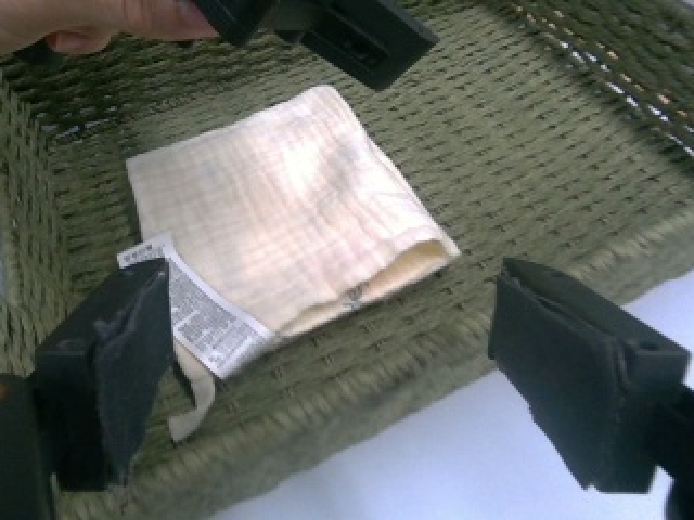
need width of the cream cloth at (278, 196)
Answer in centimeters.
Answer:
12.6cm.
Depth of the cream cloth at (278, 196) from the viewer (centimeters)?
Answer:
26.1cm.
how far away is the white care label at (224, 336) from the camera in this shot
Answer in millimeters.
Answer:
220mm.
